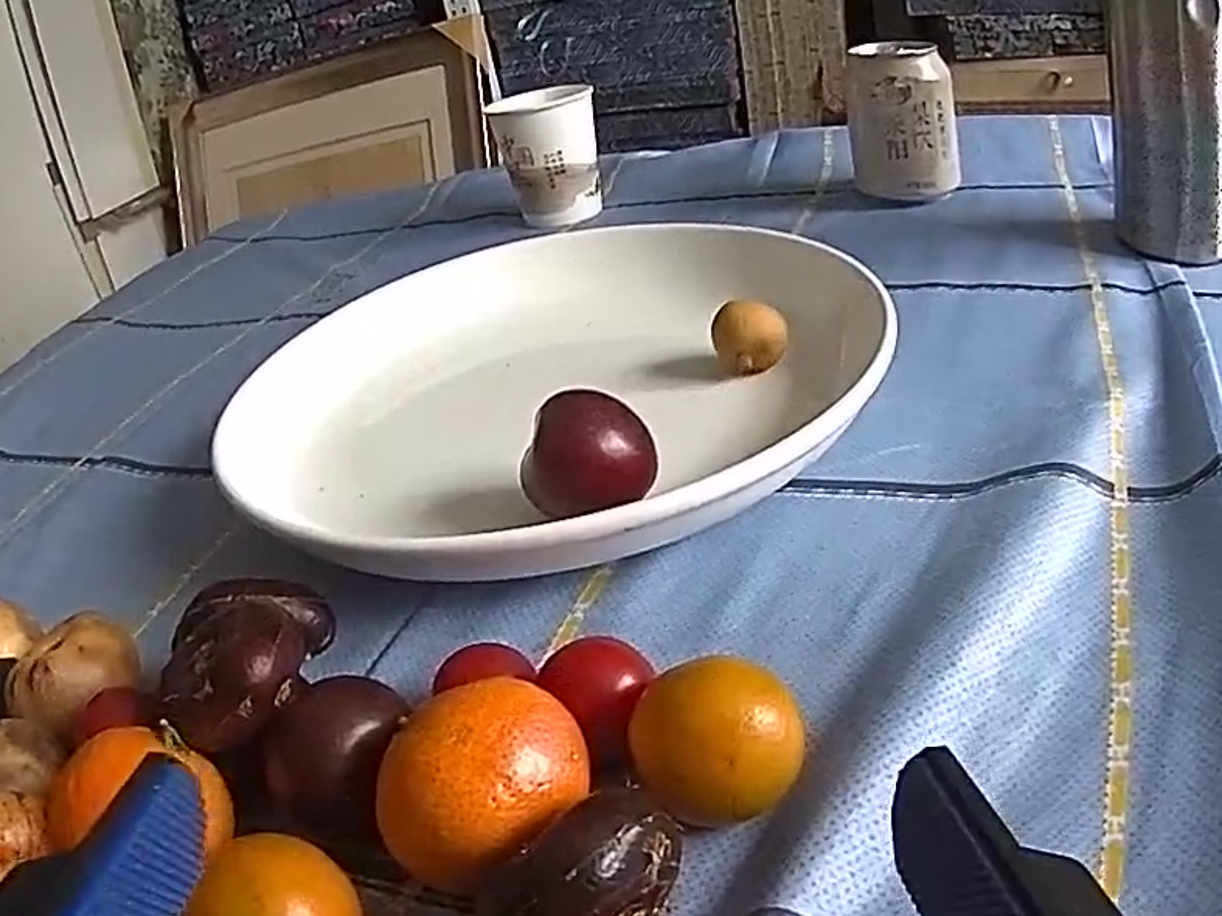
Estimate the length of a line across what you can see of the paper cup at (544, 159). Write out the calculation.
Real size ≈ 6.3 cm
Edges: (501, 165), (598, 153)
Size in the image = √((598 − 501)² + (165 − 153)²) = 98 px
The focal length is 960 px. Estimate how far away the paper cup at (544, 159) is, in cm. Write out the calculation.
Depth = focal length × real size / size in the image = 960 × 6.3 / 98 = 61.7 cm
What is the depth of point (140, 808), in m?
0.10
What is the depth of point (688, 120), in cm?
139.9
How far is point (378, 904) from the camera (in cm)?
20.0
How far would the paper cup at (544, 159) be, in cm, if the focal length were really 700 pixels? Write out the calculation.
Depth = focal length × real size / size in the image = 700 × 6.3 / 98 = 45.0 cm
